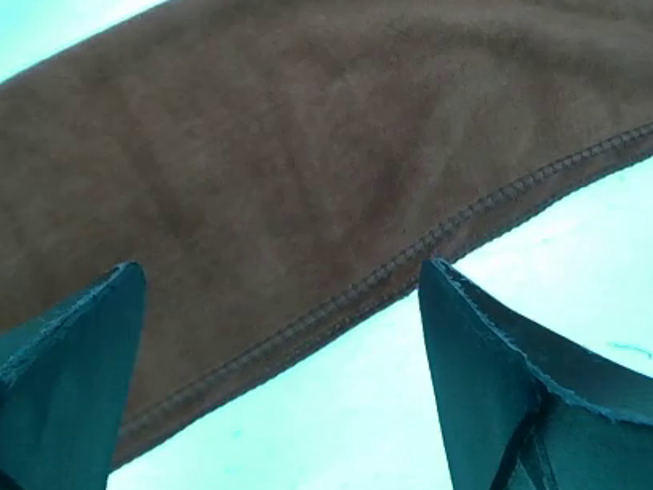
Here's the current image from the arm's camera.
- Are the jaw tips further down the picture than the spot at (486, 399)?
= no
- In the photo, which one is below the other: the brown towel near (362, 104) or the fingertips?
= the fingertips
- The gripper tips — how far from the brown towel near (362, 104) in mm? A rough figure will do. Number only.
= 127
